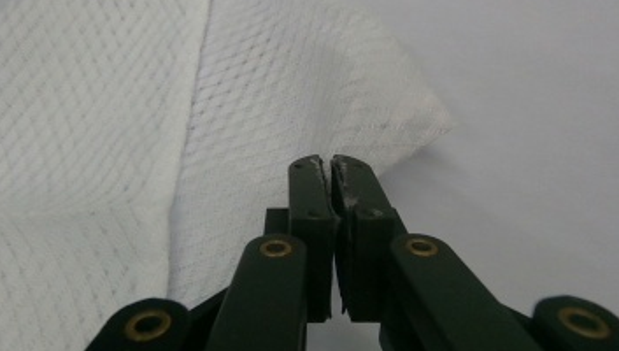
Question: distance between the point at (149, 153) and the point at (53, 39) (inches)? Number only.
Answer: 2.9

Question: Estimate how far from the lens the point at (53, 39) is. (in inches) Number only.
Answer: 6.3

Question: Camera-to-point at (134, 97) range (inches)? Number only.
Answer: 6.1

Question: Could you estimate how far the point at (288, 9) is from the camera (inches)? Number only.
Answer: 6.8

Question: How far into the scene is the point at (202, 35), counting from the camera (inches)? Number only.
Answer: 6.7

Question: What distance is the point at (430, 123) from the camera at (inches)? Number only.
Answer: 5.2

